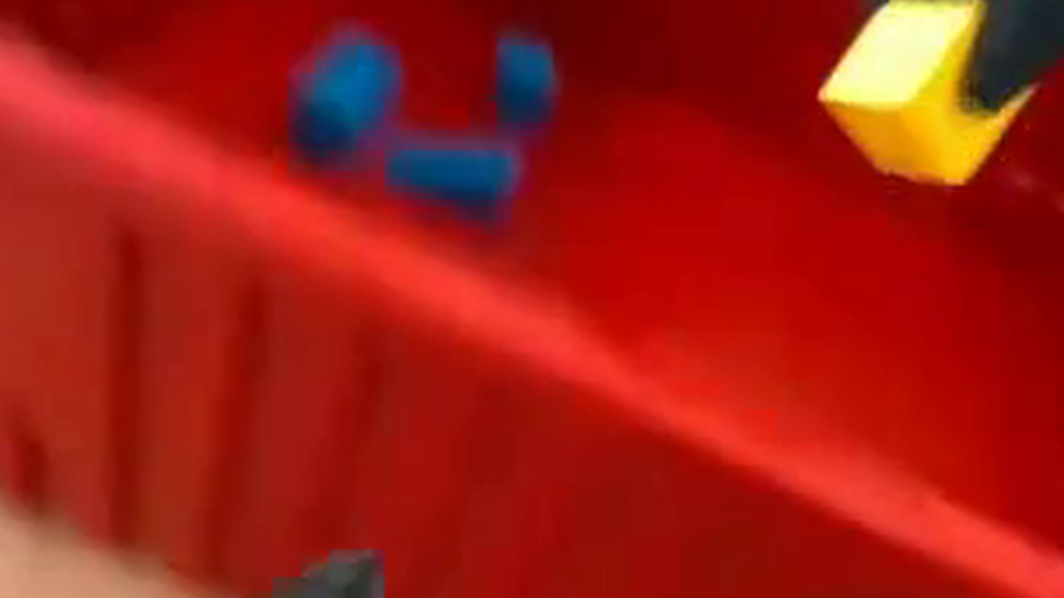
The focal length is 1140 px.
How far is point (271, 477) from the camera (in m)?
0.321
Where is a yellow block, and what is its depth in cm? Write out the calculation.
Position in the image: (901, 113)
Opposite edges: (875, 162), (985, 8)
Span in pixels = sqrt((985 - 875)^2 + (162 - 8)^2) = 189 px
Real span: about 4.6 cm
Depth = focal length * real span / span in pixels = 1140 * 4.6 / 189 = 27.7 cm
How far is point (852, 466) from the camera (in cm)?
25.6
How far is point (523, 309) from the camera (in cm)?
24.6
